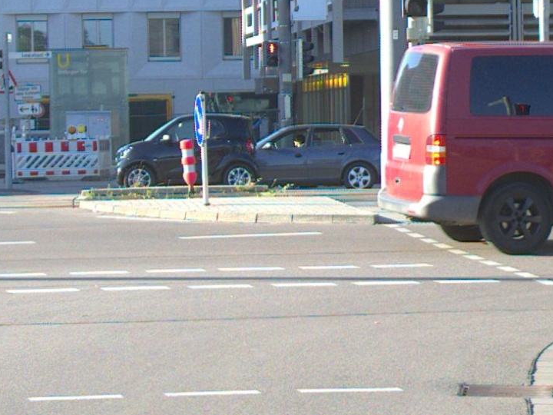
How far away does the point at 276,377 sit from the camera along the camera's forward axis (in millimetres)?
14263

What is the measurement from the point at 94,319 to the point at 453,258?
6600 millimetres

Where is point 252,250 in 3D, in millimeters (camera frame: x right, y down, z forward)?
(-228, 412, 24981)

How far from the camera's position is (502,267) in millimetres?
23168

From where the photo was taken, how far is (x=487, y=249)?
2425 centimetres

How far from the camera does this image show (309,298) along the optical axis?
19.7 metres

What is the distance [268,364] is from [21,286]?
6691mm

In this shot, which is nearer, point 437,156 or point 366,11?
point 437,156

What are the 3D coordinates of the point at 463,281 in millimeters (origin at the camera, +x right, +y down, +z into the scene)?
(1520, 600, 21443)

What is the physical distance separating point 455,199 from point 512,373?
32.6 feet

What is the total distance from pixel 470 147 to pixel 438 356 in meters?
8.92

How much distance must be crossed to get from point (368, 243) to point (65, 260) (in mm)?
3326

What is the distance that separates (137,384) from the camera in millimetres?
13998

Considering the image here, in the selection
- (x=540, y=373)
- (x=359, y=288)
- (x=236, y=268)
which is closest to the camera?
(x=540, y=373)

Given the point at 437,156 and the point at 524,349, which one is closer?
the point at 524,349

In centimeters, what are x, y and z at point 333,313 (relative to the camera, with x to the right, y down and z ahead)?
(41, 74, 1863)

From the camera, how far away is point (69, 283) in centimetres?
2129

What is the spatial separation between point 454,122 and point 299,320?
636 centimetres

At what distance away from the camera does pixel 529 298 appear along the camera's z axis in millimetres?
19750

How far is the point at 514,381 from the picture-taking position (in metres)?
14.0

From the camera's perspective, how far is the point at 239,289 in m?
20.6

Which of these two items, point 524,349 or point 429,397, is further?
point 524,349

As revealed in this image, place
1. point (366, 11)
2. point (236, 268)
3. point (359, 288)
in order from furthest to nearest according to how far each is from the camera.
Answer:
point (366, 11) → point (236, 268) → point (359, 288)
